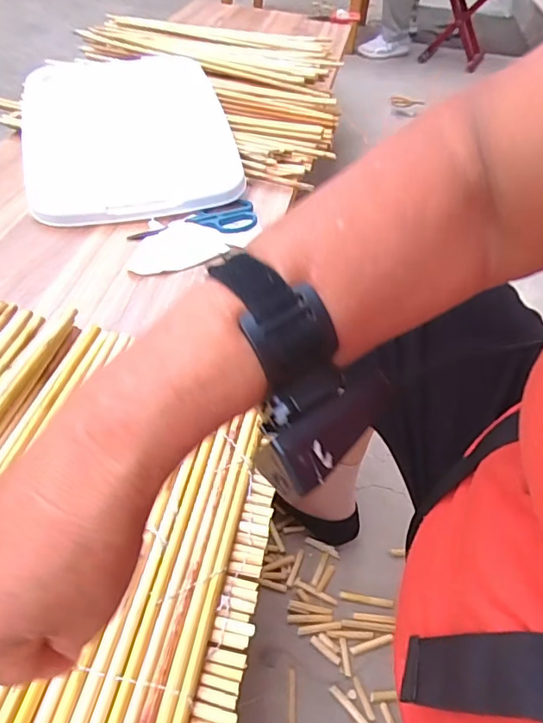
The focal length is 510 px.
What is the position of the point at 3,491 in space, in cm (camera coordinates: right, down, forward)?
(-10.6, 5.2, 20.2)

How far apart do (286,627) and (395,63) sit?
2.368m

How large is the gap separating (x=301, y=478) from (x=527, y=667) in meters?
0.119

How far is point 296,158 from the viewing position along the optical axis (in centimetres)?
83.5

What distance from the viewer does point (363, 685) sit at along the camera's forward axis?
58.7cm

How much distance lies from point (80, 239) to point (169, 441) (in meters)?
0.565

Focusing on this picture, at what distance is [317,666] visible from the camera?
1.966 feet

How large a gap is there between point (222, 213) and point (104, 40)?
783 mm

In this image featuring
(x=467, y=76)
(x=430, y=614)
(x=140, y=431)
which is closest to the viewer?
(x=140, y=431)

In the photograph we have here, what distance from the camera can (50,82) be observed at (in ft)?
2.881

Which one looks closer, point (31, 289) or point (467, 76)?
point (31, 289)

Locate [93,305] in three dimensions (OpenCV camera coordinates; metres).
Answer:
(-0.203, -0.063, 0.580)

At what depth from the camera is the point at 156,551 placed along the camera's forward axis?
1.236 ft

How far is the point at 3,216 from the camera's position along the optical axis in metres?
0.709

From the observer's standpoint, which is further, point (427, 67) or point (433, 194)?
point (427, 67)

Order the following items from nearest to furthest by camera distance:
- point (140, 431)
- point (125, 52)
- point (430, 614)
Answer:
point (140, 431)
point (430, 614)
point (125, 52)

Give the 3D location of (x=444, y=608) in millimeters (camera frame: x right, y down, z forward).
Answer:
(90, 129, 266)

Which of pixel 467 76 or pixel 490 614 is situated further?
pixel 467 76

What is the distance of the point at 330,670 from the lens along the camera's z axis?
0.596 metres

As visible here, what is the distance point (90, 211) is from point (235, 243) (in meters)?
0.204

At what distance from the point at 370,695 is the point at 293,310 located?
558 millimetres

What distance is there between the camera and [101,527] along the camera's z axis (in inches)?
7.39

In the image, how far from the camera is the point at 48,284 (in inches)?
24.01
